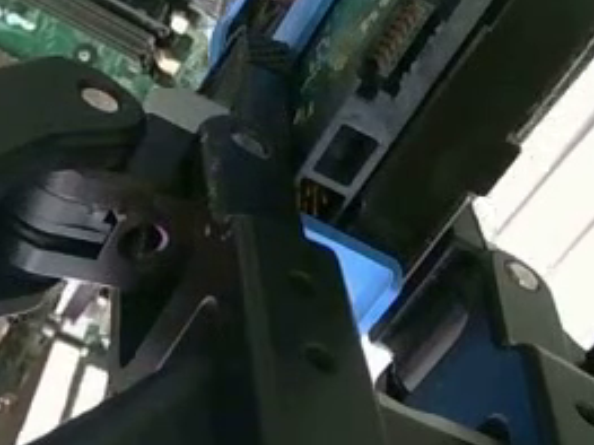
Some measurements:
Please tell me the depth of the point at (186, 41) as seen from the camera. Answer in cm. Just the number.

40.0

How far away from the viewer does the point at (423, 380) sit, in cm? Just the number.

12.8

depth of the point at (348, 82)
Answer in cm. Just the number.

12.8

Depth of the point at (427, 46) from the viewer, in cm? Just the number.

12.1

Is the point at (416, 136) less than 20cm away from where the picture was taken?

yes

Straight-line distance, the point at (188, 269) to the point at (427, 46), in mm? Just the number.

45

